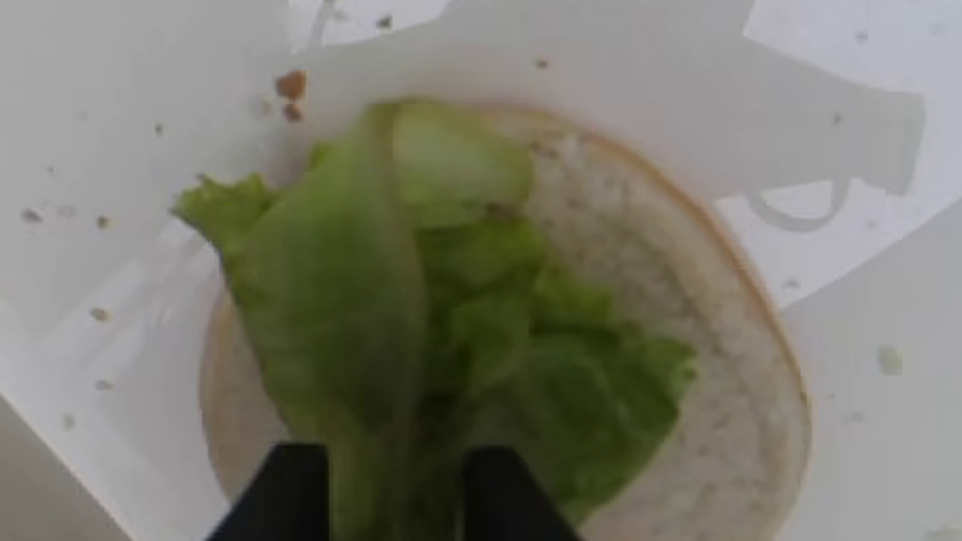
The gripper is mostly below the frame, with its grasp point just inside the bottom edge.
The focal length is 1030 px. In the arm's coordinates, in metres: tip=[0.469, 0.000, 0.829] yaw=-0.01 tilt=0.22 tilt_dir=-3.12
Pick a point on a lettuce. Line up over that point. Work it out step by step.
Lettuce: at (425, 370)
Going straight down, the gripper lands at: (409, 493)
Error right in the picture ≈ 0.000 m
Error up in the picture ≈ 0.014 m
Picture right, in the arm's axes = (cos(yaw), sin(yaw)) = (cos(-0.01), sin(-0.01)) = (1.000, -0.010)
Picture up, in the arm's axes = (-sin(yaw), cos(yaw)) = (0.010, 1.000)
Move = error right × picture right + error up × picture up = 0.000 × (1.000, -0.010) + 0.014 × (0.010, 1.000) = (0.000, 0.014) m
Target = tip + move = (0.469, 0.000) + (0.000, 0.014) = (0.469, 0.014) m
Length of the move = √(0.000² + 0.014²) = 0.014 m
Lined up already (within 0.02 m)? 0.014 < 0.02, so yes
